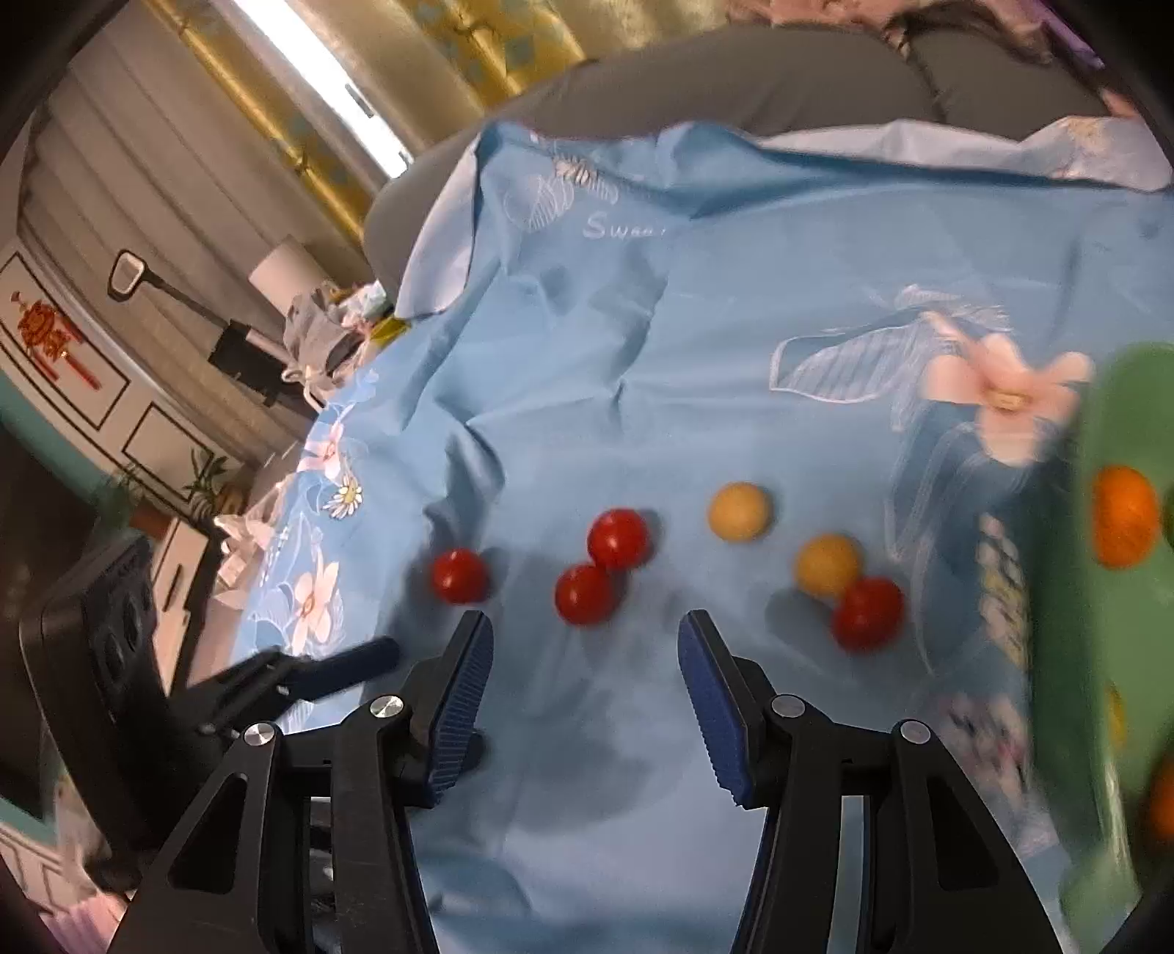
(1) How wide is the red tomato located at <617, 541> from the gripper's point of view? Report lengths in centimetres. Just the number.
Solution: 2.7
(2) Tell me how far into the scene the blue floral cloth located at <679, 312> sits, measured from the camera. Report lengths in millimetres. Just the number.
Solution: 286
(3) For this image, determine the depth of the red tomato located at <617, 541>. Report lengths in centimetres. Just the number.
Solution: 20.0
